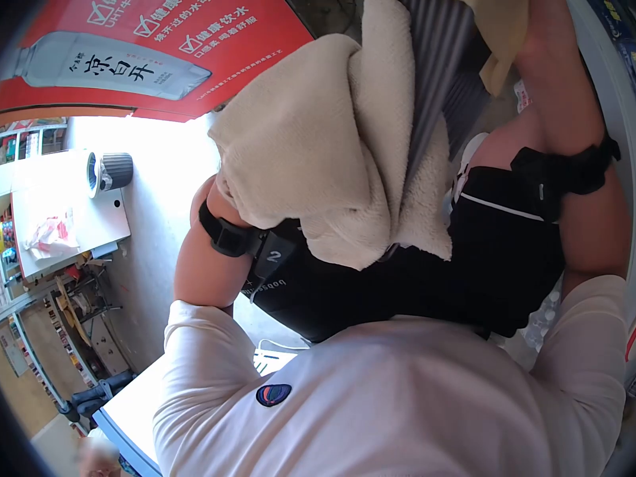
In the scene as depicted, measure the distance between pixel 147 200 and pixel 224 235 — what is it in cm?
118.7

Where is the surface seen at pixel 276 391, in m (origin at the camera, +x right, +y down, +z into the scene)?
(-0.044, 0.150, 0.203)

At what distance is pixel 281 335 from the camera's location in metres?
1.026

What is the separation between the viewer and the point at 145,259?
118.7cm

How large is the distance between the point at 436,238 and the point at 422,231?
0.014 meters

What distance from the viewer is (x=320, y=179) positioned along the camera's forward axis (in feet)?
0.331

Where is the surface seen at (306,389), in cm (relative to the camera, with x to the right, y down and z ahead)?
(-1.4, 14.1, 19.6)

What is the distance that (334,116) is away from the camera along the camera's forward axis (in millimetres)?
99

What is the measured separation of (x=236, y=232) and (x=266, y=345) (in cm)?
90.2

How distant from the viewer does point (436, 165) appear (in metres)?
0.118

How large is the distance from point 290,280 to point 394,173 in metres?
0.247

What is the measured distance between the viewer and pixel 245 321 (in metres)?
1.037

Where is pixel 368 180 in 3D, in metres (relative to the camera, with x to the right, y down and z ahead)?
(0.025, -0.029, 0.118)

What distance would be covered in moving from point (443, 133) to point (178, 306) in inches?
12.71

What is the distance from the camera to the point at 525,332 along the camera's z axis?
1.755 feet

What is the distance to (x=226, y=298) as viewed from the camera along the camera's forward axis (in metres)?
0.294

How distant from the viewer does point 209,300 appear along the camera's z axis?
0.278m
